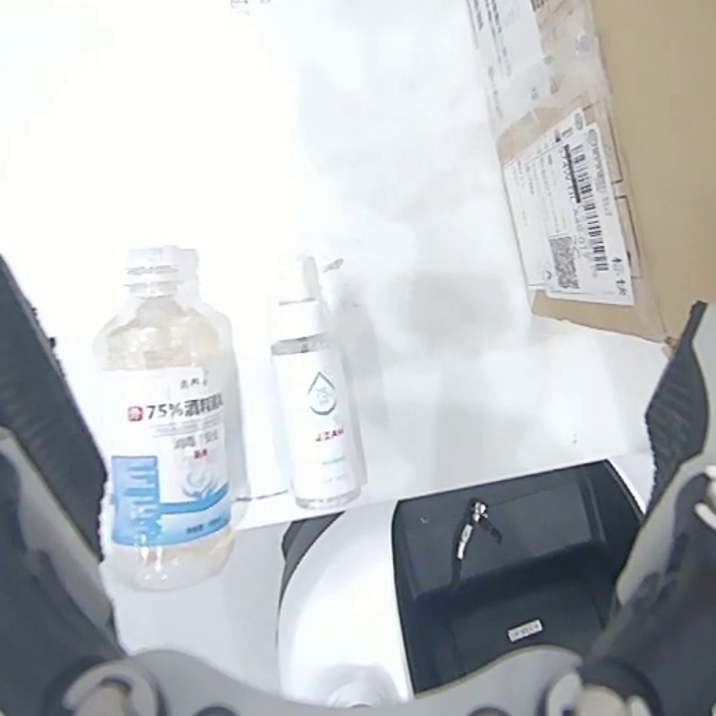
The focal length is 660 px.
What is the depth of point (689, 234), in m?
0.182
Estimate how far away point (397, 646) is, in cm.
67.5
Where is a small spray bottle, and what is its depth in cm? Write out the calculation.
Pixel: (319, 414)
Edge pixels: (293, 258), (333, 510)
Apparent size = sqrt((333 - 293)^2 + (510 - 258)^2) = 255 px
Real size ≈ 14.6 cm
Distance = focal length * real size / apparent size = 660 * 14.6 / 255 = 37.8 cm
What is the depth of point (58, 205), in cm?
38.8
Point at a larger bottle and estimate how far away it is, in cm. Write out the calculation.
Pixel: (160, 353)
Edge pixels: (164, 246), (164, 588)
Apparent size = 588 - 246 = 342 px
Real size ≈ 17.9 cm
Distance = focal length * real size / apparent size = 660 * 17.9 / 342 = 34.5 cm
